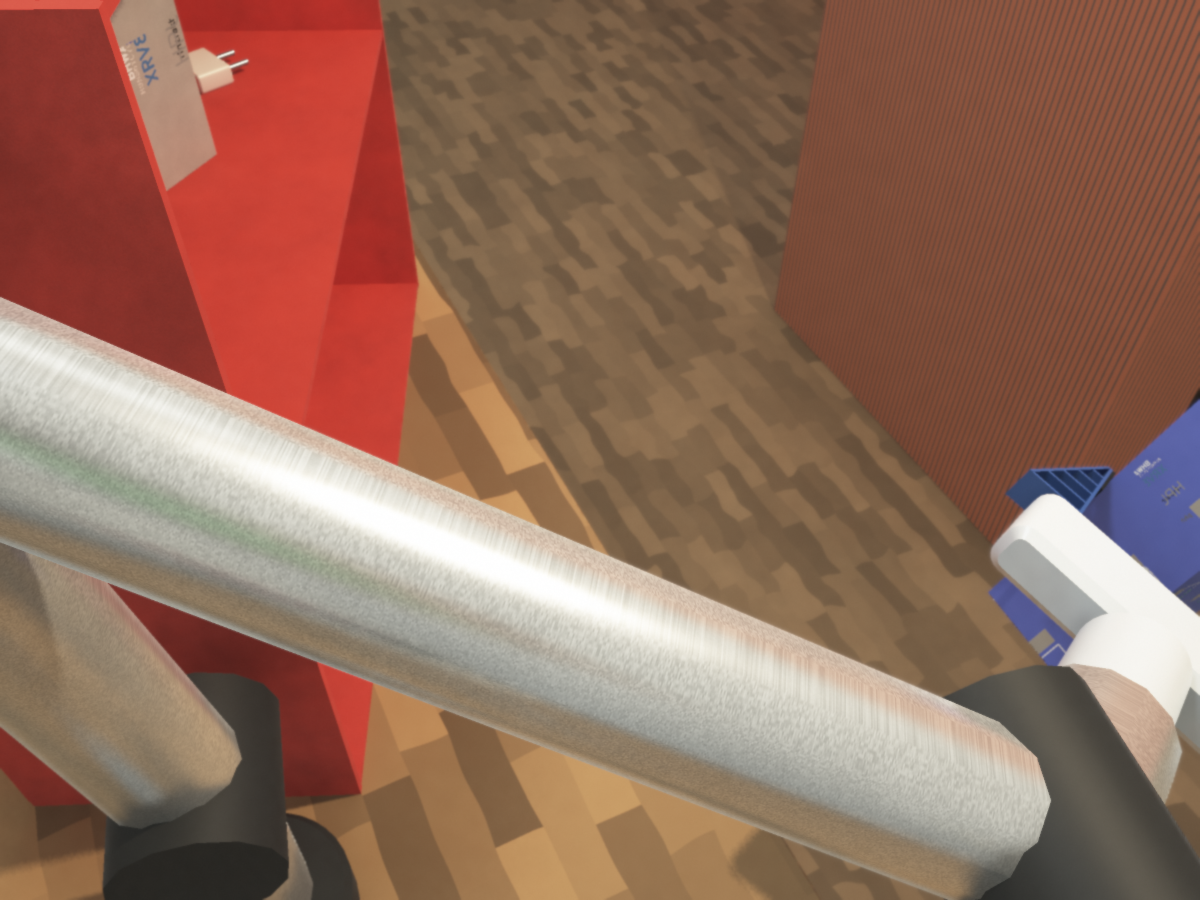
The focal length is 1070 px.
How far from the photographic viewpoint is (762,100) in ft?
9.808

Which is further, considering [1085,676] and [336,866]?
[336,866]

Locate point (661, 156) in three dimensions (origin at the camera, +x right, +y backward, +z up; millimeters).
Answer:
(160, -2786, 762)

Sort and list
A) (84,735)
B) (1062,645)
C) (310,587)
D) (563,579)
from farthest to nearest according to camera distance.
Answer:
(1062,645) → (84,735) → (563,579) → (310,587)

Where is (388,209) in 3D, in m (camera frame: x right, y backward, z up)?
(-0.187, -0.951, 0.213)

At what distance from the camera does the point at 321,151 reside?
71.2cm

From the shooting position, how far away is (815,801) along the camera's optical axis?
12.24 inches

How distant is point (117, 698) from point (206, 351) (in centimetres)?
13.3

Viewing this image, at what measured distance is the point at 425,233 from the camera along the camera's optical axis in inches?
100.13

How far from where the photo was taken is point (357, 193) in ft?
3.075

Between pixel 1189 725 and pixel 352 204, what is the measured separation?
755mm

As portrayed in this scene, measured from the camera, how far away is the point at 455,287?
7.891 feet

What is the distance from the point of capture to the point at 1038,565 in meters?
0.475

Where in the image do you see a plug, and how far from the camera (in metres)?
(213, 69), 0.757 metres

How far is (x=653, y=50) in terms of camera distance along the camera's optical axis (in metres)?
3.182

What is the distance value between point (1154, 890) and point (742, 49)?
318.2 cm

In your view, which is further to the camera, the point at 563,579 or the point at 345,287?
the point at 345,287

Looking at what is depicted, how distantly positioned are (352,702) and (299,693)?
132 mm
